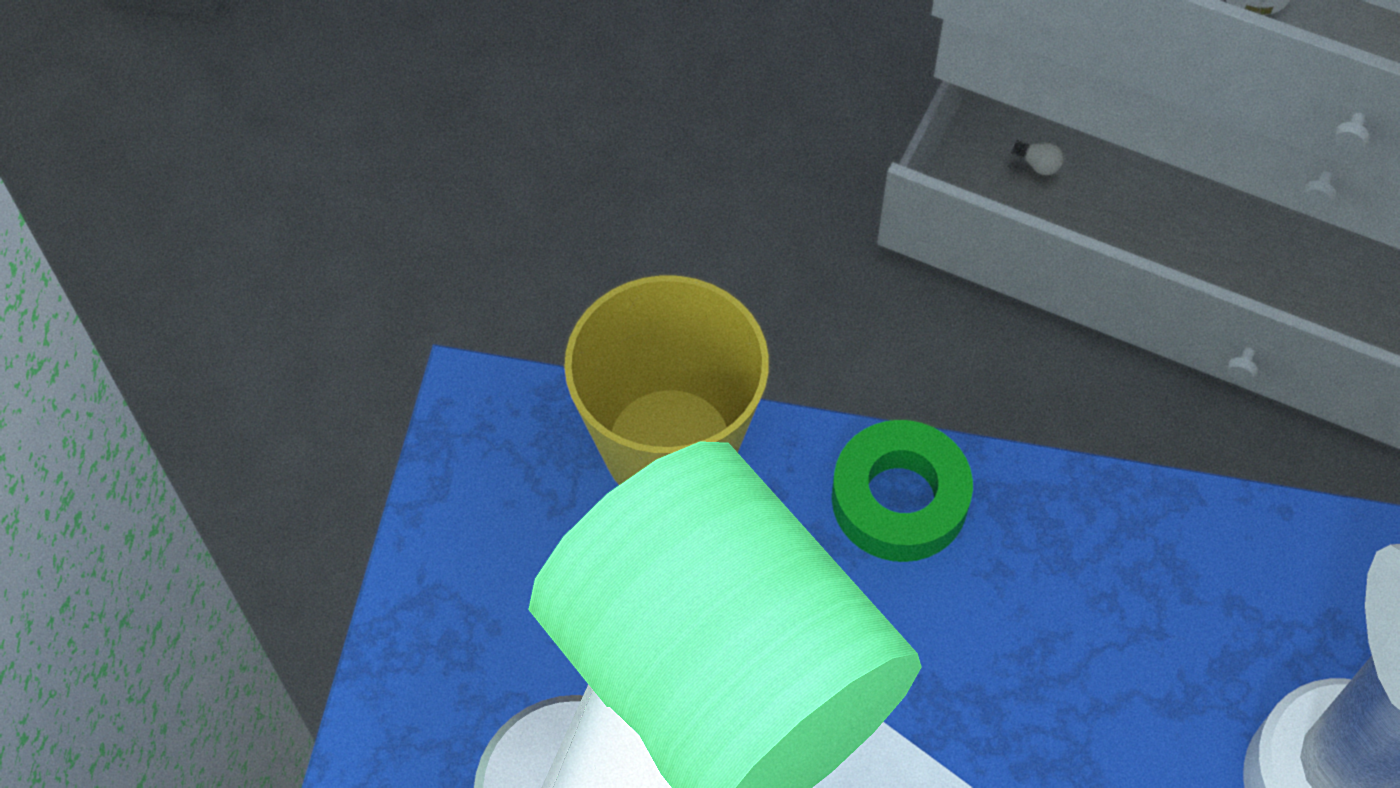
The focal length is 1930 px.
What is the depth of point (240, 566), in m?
1.811
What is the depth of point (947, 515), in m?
0.871
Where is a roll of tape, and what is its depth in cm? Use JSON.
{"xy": [914, 456], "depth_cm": 89.0}
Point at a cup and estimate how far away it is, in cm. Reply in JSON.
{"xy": [665, 370], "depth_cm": 90.8}
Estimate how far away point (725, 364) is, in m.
0.885
